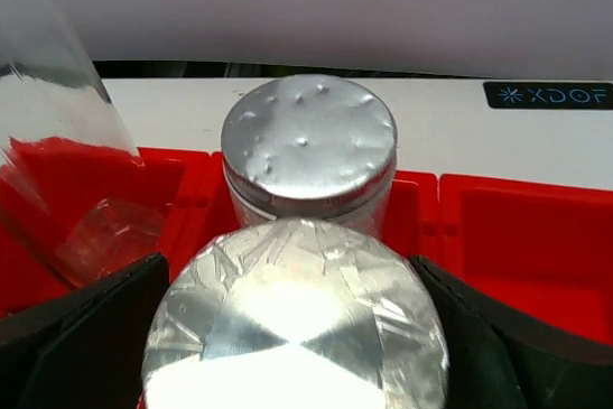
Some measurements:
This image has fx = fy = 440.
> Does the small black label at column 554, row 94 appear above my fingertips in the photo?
Yes.
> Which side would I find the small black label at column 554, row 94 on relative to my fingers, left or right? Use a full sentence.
To bring the tool in line with the small black label at column 554, row 94, nudge it right.
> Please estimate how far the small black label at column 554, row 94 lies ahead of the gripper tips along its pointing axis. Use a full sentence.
The forward offset of the small black label at column 554, row 94 from the gripper's fingertips along the tool axis is 0.229m.
